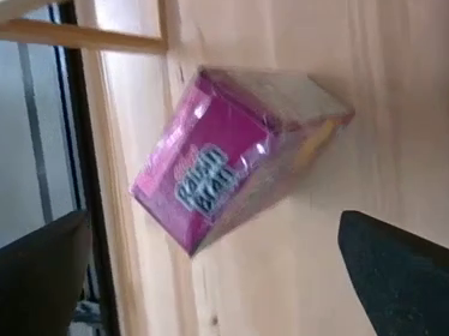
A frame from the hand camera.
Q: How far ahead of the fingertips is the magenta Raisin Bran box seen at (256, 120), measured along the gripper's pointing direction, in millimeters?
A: 46 mm.
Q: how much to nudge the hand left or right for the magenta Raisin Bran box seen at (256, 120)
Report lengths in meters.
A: Right: 0.016 m.
